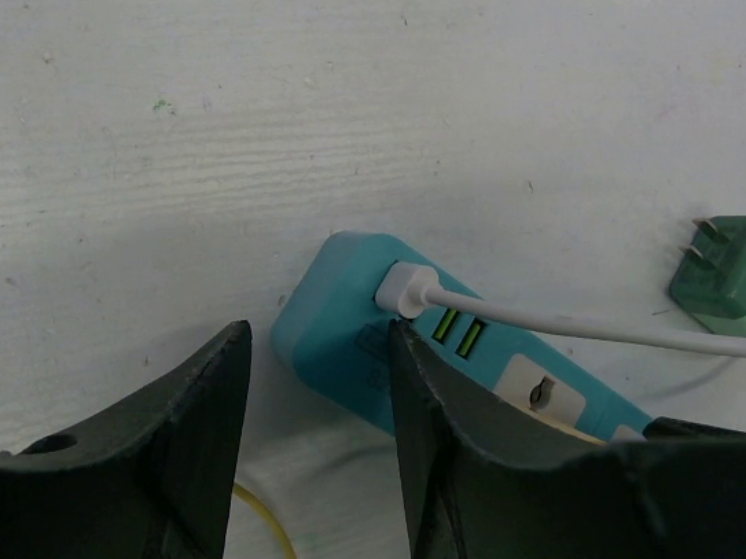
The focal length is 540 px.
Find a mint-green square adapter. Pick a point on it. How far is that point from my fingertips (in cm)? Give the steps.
Where the fingertips would meet: pixel (320, 330), depth ≈ 14.8 cm
Mint-green square adapter: pixel (727, 279), depth ≈ 20.1 cm
Ahead = object depth − fingertip depth = 20.1 − 14.8 = 5.3 cm
Right of the fingertips ≈ 15.2 cm
Down from the fingertips ≈ -1.0 cm
Total distance = √(ahead² + right² + down²) = √(5.3² + 15.2² + (-1.0)²) = 16.1 cm
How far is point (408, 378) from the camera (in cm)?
10.6
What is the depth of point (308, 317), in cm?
14.6
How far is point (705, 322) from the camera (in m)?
0.218
